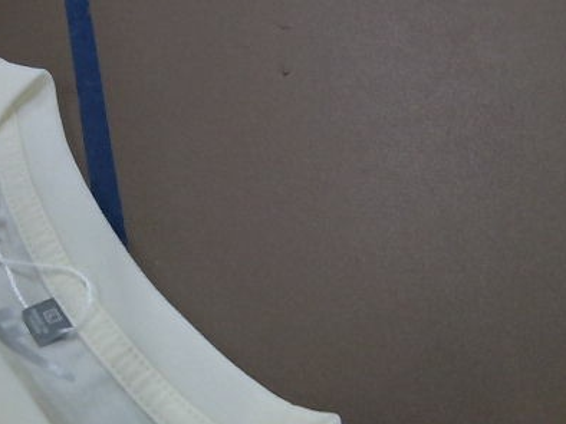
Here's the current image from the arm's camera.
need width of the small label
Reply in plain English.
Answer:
The real-world width of the small label is close to 1.3 cm.
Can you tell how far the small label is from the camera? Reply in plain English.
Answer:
The small label lies at roughly 22.5 cm from the camera.
